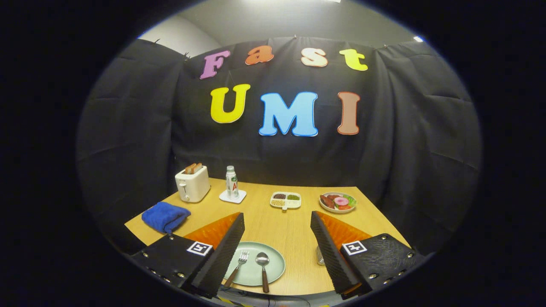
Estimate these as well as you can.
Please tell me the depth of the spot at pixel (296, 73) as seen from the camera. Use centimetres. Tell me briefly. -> 77.7 centimeters from the camera.
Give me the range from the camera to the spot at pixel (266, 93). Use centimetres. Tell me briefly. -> Maybe 83.7 centimeters.
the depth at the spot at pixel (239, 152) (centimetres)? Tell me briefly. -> 95.5 centimeters.
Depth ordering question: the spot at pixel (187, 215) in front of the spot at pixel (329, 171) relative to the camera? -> yes
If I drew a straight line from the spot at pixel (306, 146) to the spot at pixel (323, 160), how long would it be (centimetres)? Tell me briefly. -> Somewhere around 14.9 centimeters.
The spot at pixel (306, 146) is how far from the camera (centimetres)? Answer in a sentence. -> I'd estimate 86.7 centimeters.
